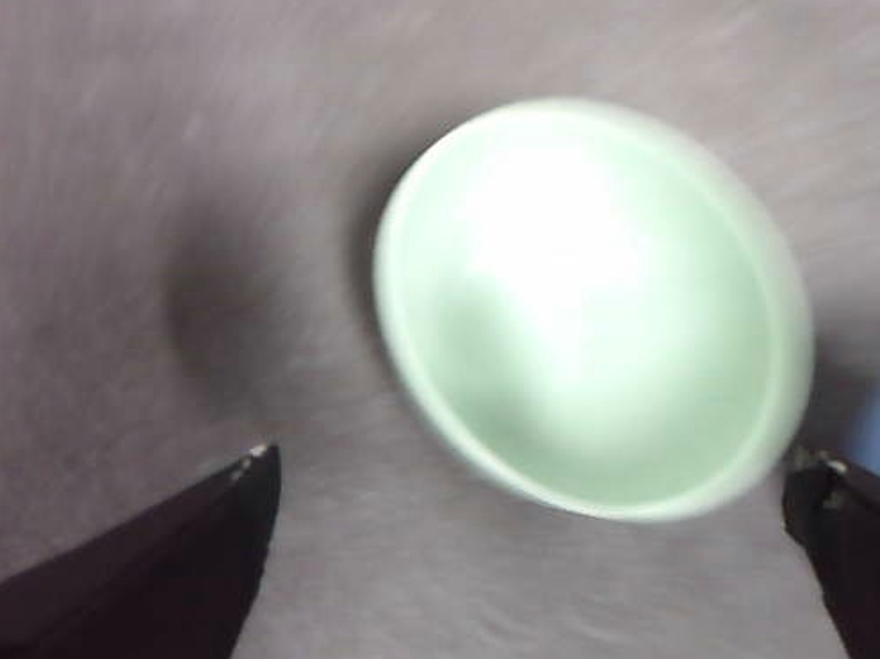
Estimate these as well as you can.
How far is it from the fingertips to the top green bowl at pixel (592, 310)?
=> approx 18.4cm
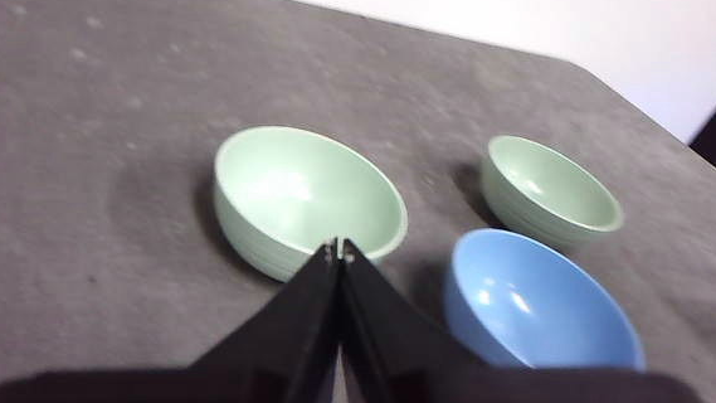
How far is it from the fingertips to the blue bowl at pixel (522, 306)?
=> approx 35.2cm
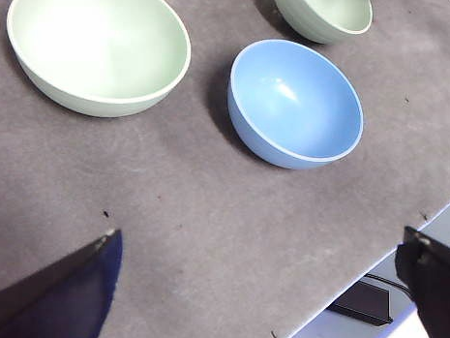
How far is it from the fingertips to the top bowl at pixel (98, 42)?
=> approx 33.3cm
